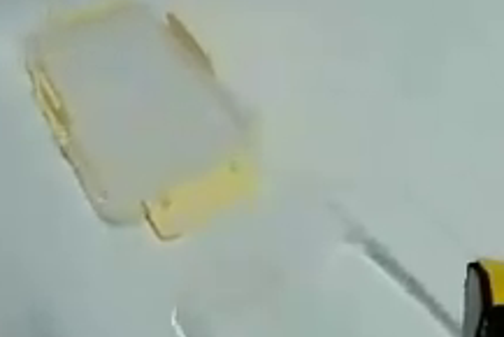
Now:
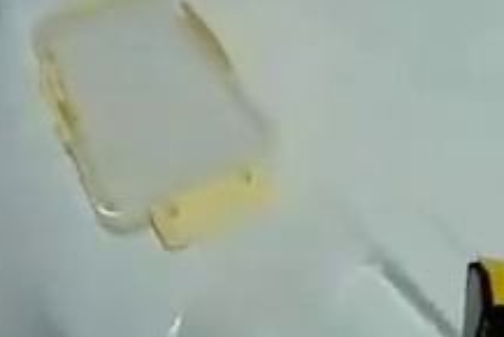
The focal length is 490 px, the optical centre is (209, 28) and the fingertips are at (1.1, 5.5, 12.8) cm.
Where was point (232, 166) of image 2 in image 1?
[219, 160]
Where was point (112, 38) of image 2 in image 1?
[100, 48]
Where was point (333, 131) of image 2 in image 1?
[312, 125]
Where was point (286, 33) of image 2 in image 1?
[266, 39]
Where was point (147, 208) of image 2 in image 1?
[141, 201]
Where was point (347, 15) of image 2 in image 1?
[322, 20]
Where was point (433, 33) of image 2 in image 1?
[405, 35]
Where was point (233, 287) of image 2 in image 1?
[226, 273]
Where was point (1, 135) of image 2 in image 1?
out of view
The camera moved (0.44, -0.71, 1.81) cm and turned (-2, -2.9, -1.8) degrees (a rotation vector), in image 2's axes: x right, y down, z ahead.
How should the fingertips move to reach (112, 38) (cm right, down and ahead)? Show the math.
In image 1: (100, 48)
Lens distortion: too large to triangulate
Estimated depth ≈ 33.9 cm
Right of the camera = (x − centre x) × depth / focal length = (112 − 209) × 33.9 / 490 = -6.7 cm
Down from the camera = (y − centre y) × depth / focal length = (38 − 28) × 33.9 / 490 = 0.7 cm
From the fingertips = (right, down, depth) − fingertips = (-6.7, 0.7, 33.9) − (1.1, 5.5, 12.8) = (-7.8, -4.8, 21.1) cm
Is that point where the fingertips would close? no
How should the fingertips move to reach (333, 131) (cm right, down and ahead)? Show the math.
In image 1: (312, 125)
Lens distortion: small
Without the rotation = (312, 125) rotated by (2, 2.9, 1.8) degrees = (335, 112)
Shift in y = 112 − 131 = -19 px
Pixels from centre = 112 − 28 = 84 px
Depth = (focal length × move down − pixels from centre × move ahead) / shift = (490 × (-0.71) − 84 × 1.81) / (-19) = (-347.9 − 152.04) / (-19) = -499.94 / (-19) = 26.3 cm
Right of the camera ≈ 6.9 cm
Down from the camera ≈ 5.7 cm
From the fingertips = (right, down, depth) − fingertips = (6.9, 5.7, 26.3) − (1.1, 5.5, 12.8) = (5.8, 0.2, 13.5) cm
Is that point where the fingertips would close? no
